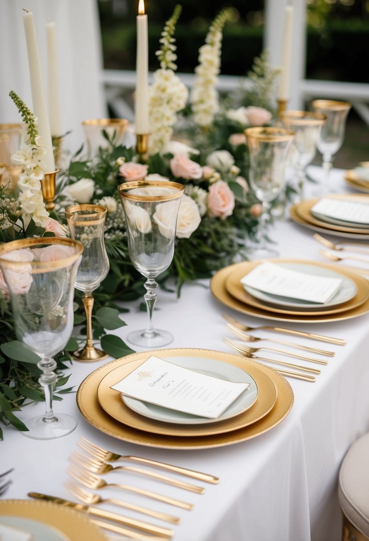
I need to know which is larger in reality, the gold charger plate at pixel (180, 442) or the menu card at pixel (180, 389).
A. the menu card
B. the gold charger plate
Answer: B
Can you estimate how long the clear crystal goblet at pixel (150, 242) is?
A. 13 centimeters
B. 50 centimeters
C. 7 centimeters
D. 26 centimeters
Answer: D
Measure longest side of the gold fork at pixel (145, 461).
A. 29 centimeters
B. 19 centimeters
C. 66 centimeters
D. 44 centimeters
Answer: B
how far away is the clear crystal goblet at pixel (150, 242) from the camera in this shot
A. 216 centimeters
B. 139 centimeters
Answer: B
